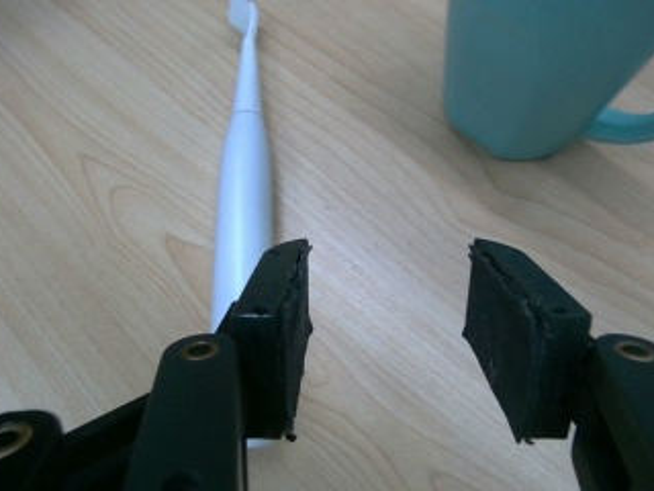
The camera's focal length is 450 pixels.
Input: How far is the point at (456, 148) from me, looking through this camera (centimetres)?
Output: Roughly 21.9 centimetres
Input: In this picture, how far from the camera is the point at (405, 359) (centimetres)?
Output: Roughly 18.3 centimetres
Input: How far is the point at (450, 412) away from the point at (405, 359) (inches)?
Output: Roughly 1.1 inches
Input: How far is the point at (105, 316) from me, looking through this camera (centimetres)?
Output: Roughly 20.4 centimetres
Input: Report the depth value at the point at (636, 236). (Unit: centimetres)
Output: Roughly 19.2 centimetres
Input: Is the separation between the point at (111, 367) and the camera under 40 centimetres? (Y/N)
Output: Y
